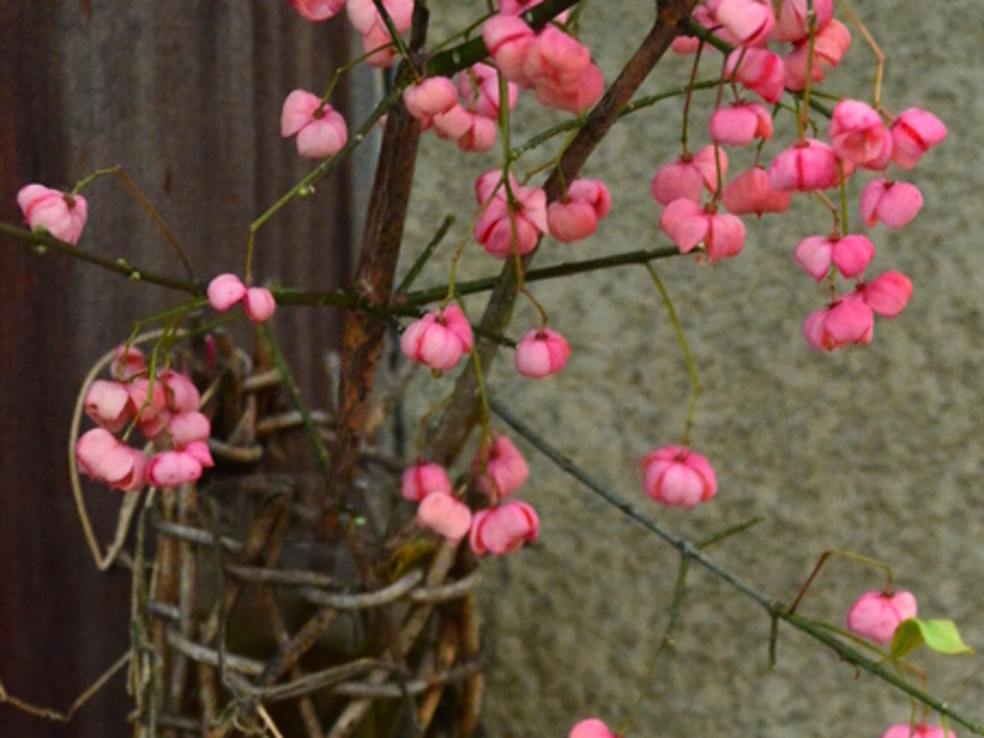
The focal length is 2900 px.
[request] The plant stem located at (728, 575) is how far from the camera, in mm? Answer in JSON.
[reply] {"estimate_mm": 759}
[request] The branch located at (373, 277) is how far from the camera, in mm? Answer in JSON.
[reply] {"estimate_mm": 758}
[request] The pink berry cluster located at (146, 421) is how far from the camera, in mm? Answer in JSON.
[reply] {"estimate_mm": 754}
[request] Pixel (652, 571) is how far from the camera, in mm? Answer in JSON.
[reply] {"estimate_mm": 910}
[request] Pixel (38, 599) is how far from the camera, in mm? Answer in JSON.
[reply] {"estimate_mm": 838}
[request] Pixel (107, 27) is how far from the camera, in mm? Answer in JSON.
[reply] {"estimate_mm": 855}
